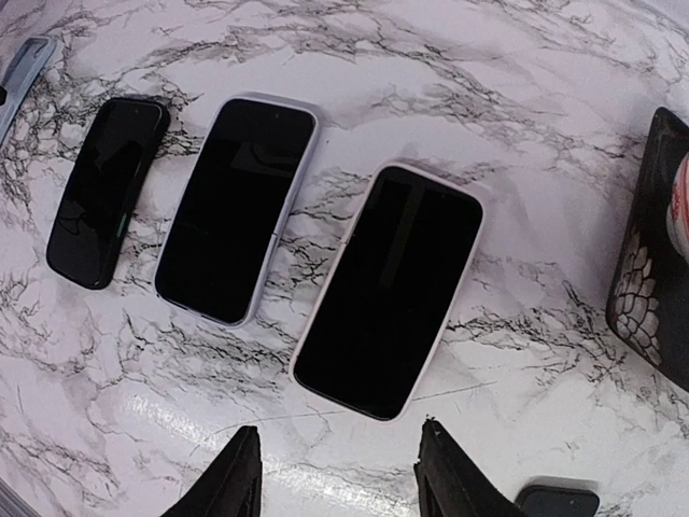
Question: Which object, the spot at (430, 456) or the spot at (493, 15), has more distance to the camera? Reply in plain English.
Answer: The spot at (493, 15) is more distant.

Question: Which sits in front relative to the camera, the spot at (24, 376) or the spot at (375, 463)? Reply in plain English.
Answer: The closer one is the spot at (375, 463).

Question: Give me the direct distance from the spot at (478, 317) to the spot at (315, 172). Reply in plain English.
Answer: Roughly 5.5 inches.

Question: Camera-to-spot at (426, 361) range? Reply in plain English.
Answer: Depth: 8.1 inches.

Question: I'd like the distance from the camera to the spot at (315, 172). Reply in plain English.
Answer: The camera is 9.4 inches from the spot at (315, 172).

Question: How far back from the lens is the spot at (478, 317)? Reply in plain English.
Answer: About 8.6 inches.

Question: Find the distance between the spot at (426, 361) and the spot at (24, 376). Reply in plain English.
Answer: Around 13.4 inches, point to point.

